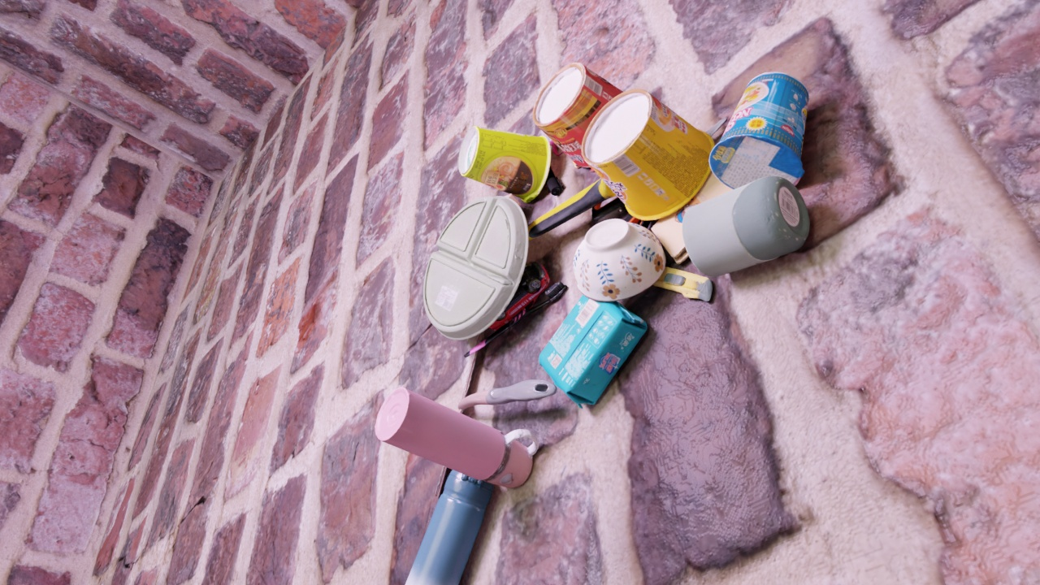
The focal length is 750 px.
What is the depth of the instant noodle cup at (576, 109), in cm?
110.8
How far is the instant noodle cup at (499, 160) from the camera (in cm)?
119.3
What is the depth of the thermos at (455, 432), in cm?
89.0
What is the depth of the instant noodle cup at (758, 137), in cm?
81.8
